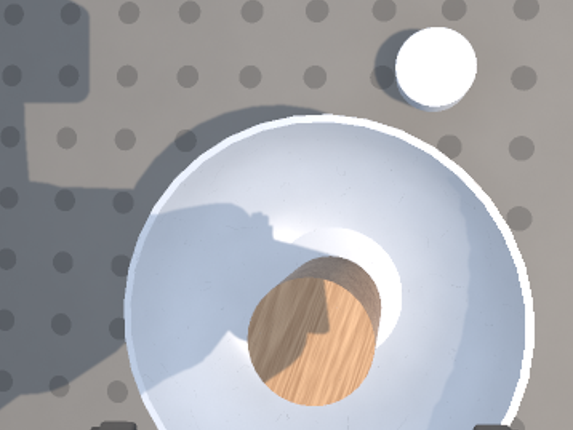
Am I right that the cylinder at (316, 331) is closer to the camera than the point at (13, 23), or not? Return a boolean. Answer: true
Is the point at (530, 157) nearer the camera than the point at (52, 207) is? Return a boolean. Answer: true
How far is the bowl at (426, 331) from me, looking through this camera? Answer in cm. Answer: 28.8
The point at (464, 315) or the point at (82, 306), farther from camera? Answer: point at (82, 306)
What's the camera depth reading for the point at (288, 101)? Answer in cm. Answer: 30.3
